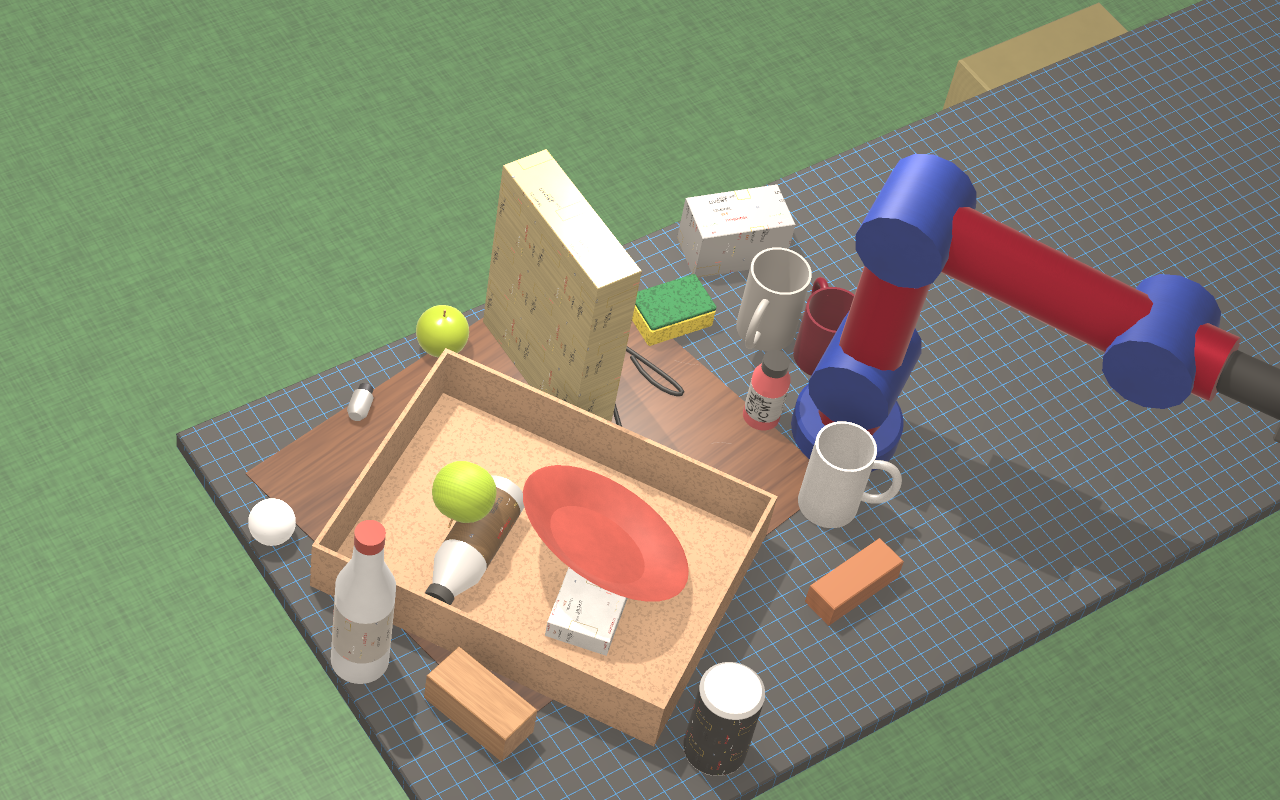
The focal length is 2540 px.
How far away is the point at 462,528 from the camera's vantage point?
105.19 inches

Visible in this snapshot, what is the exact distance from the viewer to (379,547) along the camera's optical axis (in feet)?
8.016

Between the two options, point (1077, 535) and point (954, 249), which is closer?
point (954, 249)

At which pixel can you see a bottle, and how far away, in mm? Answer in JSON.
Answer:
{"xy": [474, 544], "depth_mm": 2660}

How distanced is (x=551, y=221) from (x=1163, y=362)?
0.646 m

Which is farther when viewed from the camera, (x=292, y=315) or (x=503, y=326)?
(x=292, y=315)

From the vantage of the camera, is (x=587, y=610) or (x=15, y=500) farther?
(x=15, y=500)

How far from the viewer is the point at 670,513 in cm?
278.1

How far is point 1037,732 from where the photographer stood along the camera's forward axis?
376.7 cm

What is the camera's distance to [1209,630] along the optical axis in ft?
12.861

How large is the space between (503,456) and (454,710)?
1.118 feet

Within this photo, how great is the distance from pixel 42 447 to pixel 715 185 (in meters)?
1.232

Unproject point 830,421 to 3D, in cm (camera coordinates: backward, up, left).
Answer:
(-282.9, -2.4, -21.2)

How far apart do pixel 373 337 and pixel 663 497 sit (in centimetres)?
135.7

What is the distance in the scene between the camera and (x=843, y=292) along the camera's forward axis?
114.42 inches

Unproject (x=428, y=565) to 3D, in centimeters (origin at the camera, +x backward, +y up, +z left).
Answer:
(-269.9, -17.6, 22.5)

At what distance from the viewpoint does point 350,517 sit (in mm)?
2687

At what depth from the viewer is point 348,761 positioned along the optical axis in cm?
358.8
